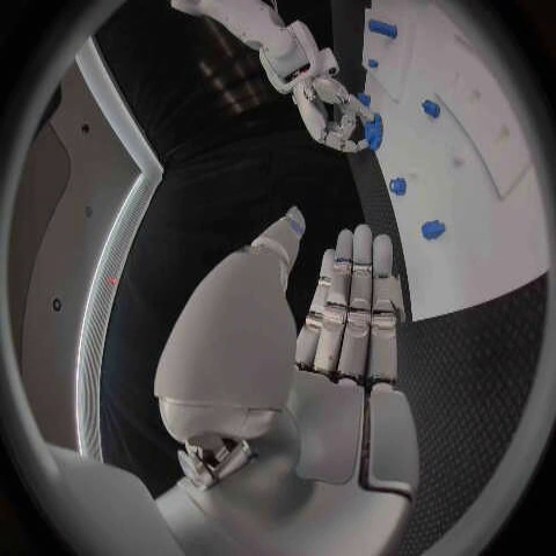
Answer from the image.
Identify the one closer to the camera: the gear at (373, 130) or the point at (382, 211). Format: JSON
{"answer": "gear at (373, 130)"}
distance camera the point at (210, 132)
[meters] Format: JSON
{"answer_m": 1.125}
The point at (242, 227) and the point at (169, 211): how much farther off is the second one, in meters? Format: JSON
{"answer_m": 0.156}
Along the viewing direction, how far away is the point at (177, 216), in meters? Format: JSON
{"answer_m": 1.027}
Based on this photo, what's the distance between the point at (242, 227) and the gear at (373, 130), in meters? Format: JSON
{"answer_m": 0.802}
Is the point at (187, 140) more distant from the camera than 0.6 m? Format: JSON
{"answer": true}
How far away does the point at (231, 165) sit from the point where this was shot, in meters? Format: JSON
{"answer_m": 1.151}
